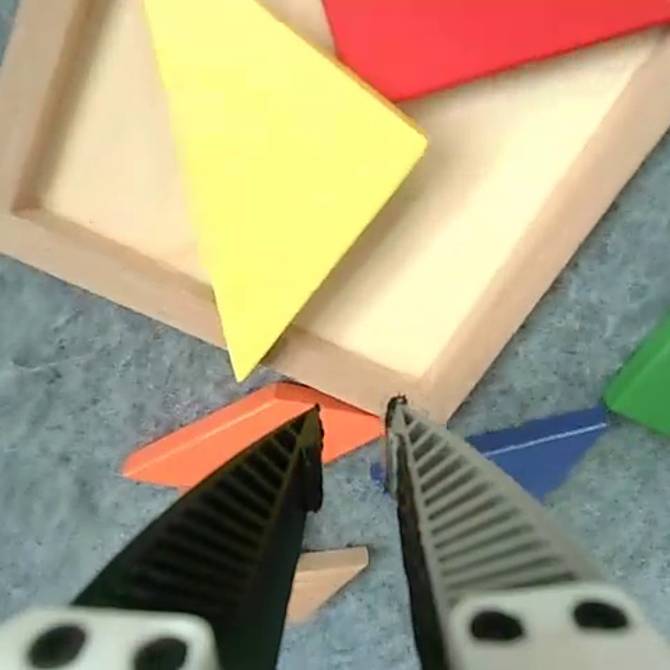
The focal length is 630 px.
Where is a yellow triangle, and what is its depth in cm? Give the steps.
Position in the image: (281, 155)
Endpoints: (185, 192), (423, 136)
Span in the image = √((423 − 185)² + (192 − 136)²) = 244 px
Real span ≈ 4.9 cm
Distance from the camera = focal length × real span / span in the image = 630 × 4.9 / 244 = 12.7 cm
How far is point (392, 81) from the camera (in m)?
0.122
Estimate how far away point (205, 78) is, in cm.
11.9
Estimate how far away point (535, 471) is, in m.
0.174
